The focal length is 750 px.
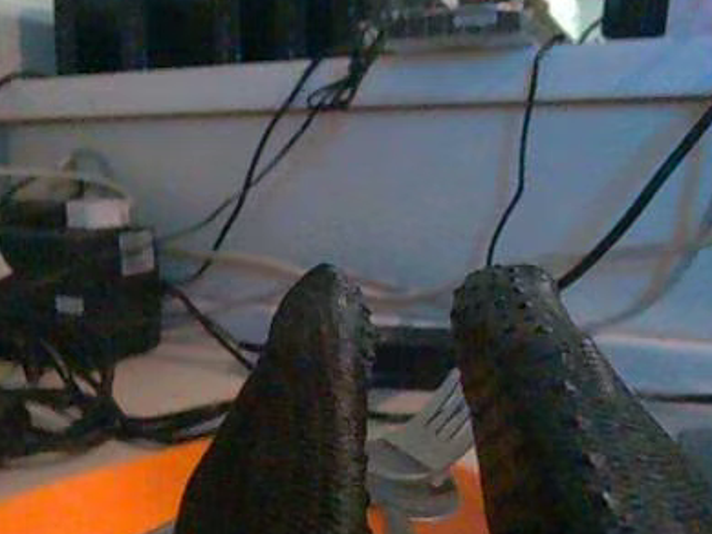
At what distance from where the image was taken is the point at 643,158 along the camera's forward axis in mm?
457

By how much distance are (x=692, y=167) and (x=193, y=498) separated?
0.448 meters

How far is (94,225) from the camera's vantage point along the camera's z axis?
0.570 m

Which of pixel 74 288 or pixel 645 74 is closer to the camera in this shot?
pixel 645 74

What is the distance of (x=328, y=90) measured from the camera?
1.403ft

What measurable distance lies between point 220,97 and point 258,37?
10.1 cm

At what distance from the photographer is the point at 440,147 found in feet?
1.675

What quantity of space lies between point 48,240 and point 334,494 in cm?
54.4

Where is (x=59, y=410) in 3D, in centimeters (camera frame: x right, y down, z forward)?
(-18.6, 9.0, 46.2)

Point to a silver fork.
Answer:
(425, 443)

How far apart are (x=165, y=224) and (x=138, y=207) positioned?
33 mm

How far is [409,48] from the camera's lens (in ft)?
1.579

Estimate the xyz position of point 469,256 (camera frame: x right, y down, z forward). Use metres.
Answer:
(0.079, -0.007, 0.514)

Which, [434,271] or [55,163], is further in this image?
[55,163]

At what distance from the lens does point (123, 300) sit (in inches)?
22.48

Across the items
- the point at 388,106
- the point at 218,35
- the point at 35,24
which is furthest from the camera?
the point at 35,24

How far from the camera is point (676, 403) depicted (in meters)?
0.461

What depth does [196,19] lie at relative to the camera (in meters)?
0.673
